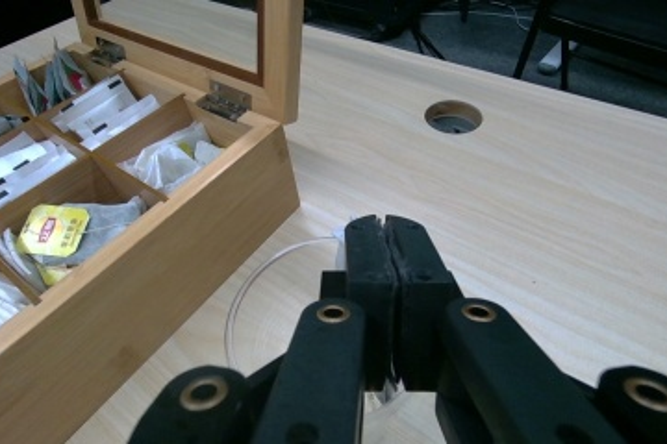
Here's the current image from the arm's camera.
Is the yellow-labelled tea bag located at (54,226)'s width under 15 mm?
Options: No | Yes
No
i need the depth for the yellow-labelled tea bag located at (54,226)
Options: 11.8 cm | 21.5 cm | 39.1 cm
21.5 cm
